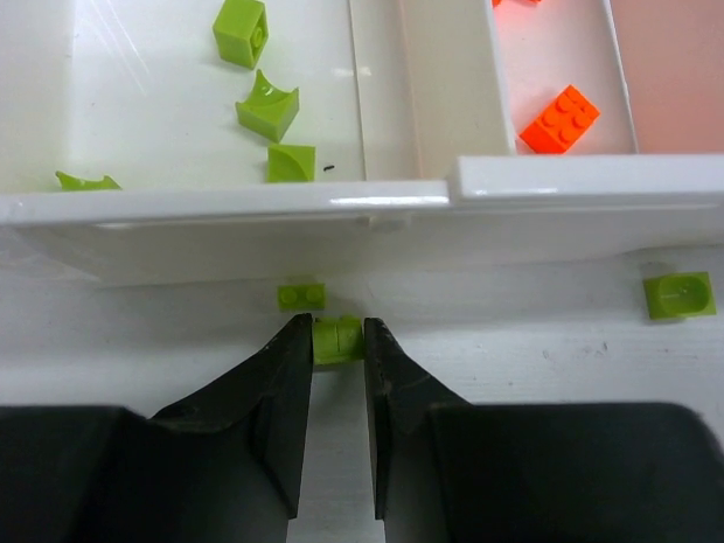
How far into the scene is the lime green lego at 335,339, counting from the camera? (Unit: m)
about 0.146 m

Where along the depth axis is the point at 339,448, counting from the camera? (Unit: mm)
about 148 mm

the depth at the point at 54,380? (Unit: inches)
about 5.6 in

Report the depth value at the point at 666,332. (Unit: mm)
about 169 mm

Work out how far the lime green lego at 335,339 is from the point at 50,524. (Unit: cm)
about 11.7 cm

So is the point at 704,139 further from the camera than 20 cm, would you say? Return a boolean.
false

